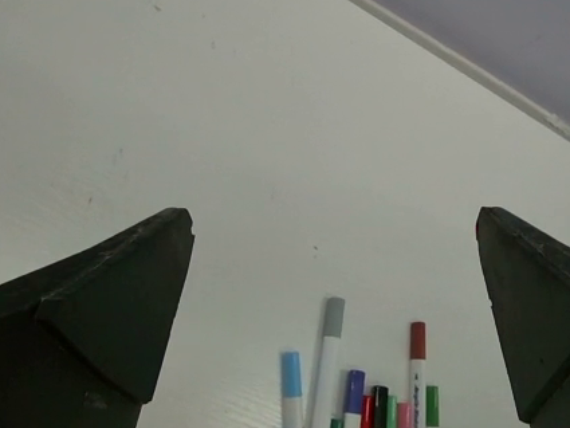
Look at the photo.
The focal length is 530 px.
How far should I advance the hand so its fingertips are level with the green cap at x=432, y=407?
Answer: 0.027 m.
Where does the green cap at x=432, y=407 sit laterally compared with the fingertips?
Answer: Right: 0.069 m.
Is the gripper to the left of the red cap at x=417, y=329 in the image?
Answer: Yes.
How much approach distance remains between the fingertips and the red cap at x=417, y=329?
Answer: 0.084 m.
